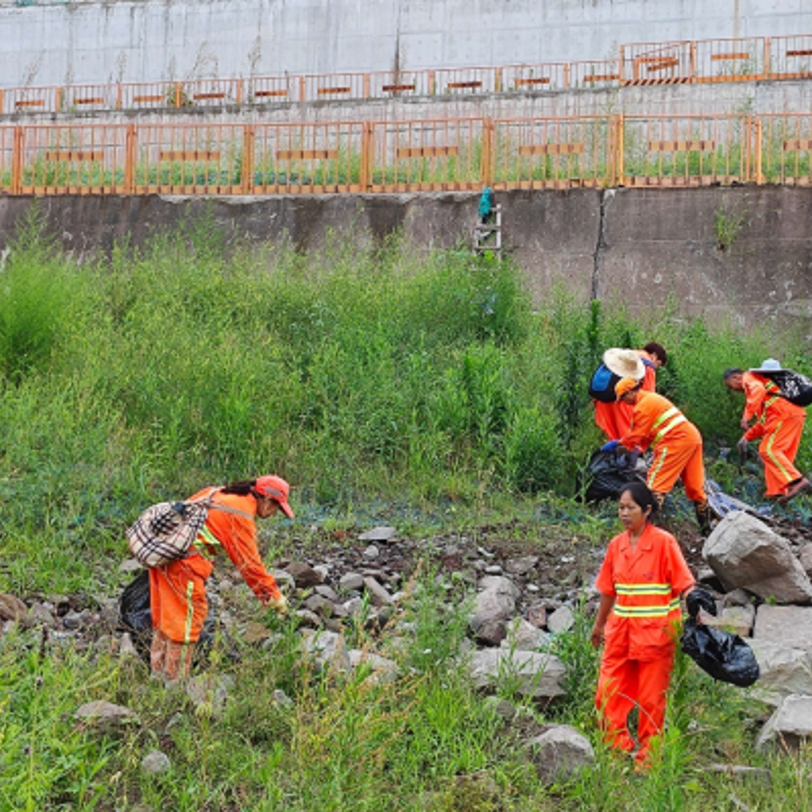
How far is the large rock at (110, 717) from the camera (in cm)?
489.8
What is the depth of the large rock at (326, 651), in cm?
560.4
